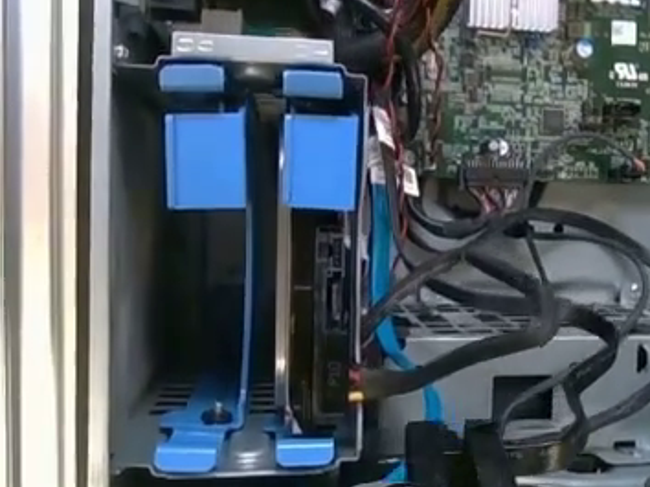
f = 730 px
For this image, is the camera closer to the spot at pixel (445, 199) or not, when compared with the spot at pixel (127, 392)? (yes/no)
No
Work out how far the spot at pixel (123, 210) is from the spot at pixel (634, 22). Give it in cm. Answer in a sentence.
My estimate is 26.6 centimeters.
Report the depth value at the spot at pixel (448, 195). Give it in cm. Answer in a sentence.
Its depth is about 34.8 centimeters.
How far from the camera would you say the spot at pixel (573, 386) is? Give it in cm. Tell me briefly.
Somewhere near 27.0 centimeters.
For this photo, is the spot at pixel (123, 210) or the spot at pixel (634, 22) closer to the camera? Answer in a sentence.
Pretty sure it's the spot at pixel (123, 210).
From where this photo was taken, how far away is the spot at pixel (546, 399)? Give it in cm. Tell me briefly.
Close to 27.0 centimeters.
